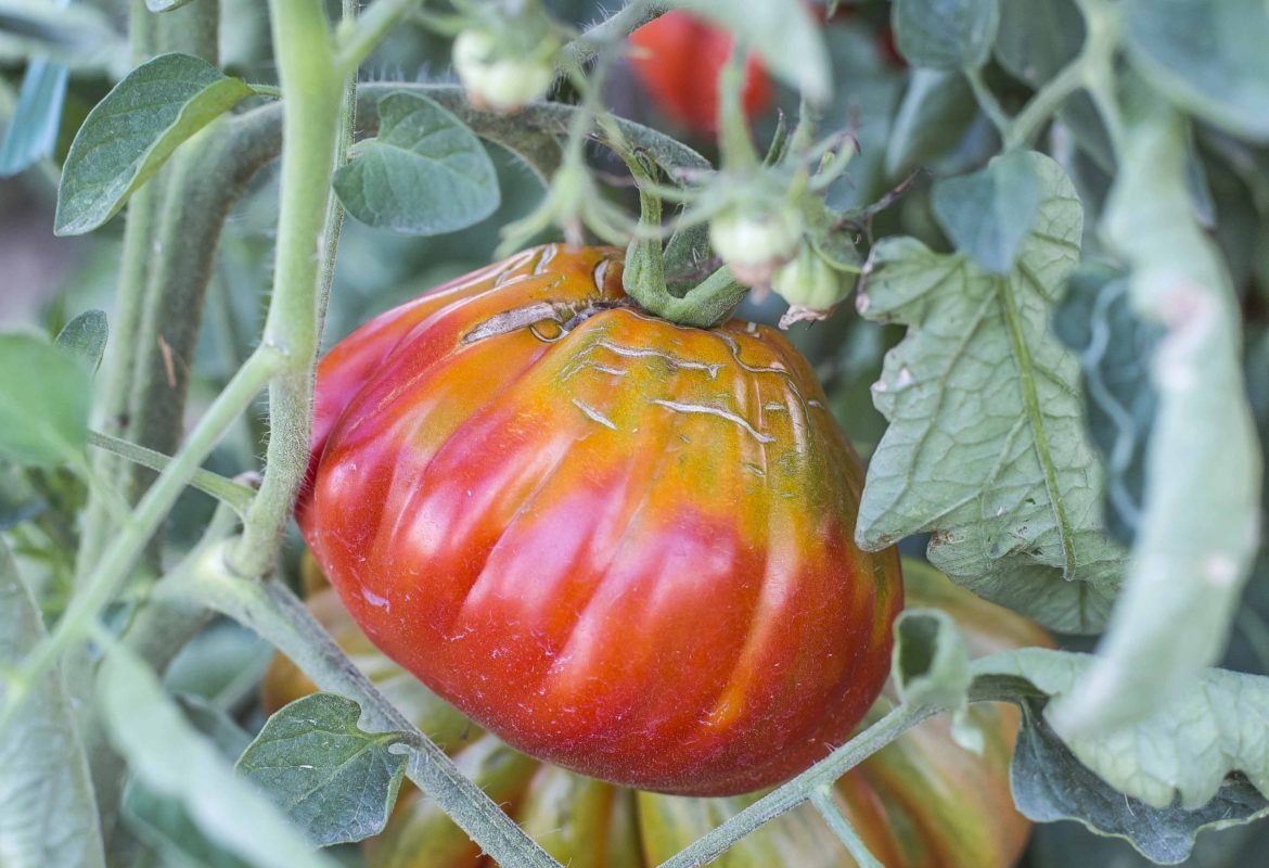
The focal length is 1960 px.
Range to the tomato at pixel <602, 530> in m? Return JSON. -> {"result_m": 0.307}
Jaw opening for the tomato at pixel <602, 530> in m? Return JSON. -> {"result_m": 0.104}
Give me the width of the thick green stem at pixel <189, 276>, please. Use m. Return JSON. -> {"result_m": 0.011}
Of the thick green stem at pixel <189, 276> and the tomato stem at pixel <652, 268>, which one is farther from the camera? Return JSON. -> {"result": "thick green stem"}
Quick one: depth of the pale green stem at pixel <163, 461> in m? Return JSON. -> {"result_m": 0.312}
